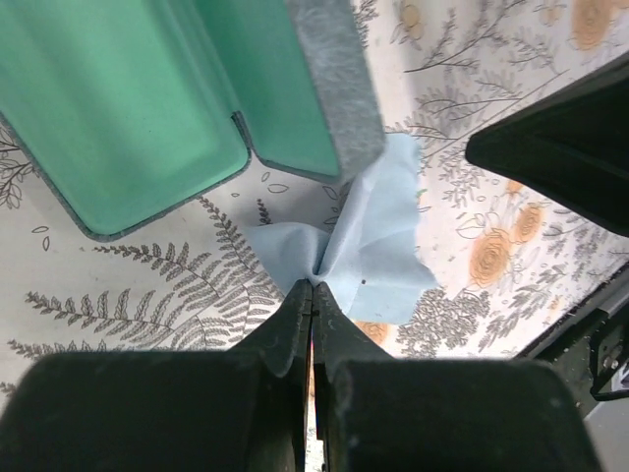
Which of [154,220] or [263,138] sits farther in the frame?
[154,220]

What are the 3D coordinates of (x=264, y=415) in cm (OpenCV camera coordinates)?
(-0.6, 1.9, 4.2)

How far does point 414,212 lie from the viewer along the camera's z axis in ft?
0.693

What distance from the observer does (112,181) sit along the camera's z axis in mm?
144

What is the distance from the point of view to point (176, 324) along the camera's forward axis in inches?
6.77

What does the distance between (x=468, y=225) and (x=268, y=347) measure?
200 mm

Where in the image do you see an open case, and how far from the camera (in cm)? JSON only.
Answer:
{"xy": [119, 109], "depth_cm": 13.9}

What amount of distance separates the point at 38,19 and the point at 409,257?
0.611 ft

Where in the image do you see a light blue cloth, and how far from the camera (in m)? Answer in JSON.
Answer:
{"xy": [378, 247], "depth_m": 0.208}

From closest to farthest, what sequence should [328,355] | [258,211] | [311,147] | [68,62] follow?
1. [328,355]
2. [311,147]
3. [68,62]
4. [258,211]

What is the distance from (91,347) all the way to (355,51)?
0.151 metres

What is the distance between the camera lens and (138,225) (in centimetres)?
13.8

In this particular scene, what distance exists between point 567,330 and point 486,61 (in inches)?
10.81

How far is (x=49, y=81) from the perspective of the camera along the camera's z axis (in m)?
0.127

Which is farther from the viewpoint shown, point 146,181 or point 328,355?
point 146,181

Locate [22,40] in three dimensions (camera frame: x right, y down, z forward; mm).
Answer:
(-94, -64, 122)

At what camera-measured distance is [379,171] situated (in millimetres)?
197

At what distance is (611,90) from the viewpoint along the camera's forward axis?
137 mm

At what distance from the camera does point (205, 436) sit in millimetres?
29
